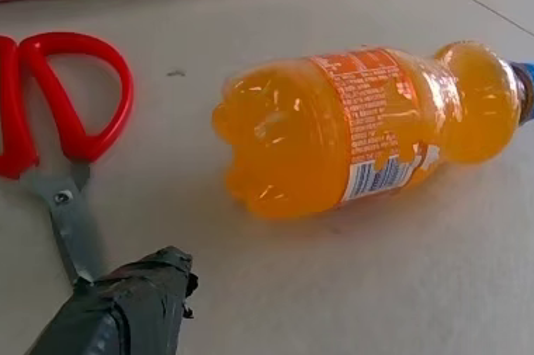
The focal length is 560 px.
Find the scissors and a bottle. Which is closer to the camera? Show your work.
Scissors: at (23, 58), depth: about 24.8 cm
Bottle: at (332, 129), depth: about 18.5 cm
Comparison: 18.5 < 24.8
Closer to the camera: bottle
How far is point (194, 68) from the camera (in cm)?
27.3
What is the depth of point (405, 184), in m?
0.221
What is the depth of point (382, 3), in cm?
34.5
